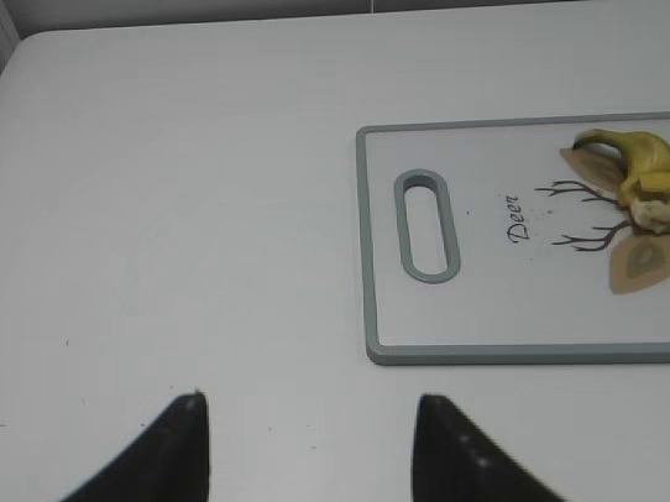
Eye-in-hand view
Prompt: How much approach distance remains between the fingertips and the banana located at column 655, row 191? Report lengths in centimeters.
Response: 31.0

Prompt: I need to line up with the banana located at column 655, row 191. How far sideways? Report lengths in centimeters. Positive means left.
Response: -23.7

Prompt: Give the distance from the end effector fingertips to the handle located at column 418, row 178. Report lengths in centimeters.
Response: 38.1

